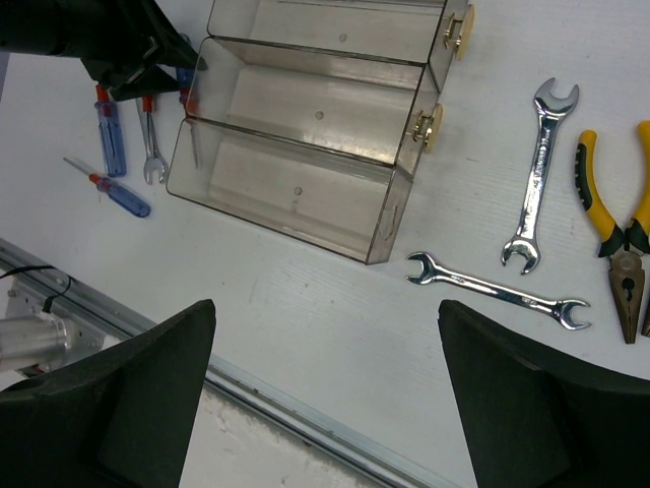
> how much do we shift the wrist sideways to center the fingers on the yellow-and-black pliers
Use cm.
Right by 21.4 centimetres
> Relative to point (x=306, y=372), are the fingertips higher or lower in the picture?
Higher
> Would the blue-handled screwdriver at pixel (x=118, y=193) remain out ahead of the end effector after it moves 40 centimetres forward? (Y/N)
N
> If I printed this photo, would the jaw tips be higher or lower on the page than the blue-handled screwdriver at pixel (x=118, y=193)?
Lower
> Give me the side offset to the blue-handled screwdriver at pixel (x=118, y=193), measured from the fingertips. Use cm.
Left by 25.5 centimetres
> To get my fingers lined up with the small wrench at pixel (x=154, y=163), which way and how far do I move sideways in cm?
Left by 20.7 centimetres
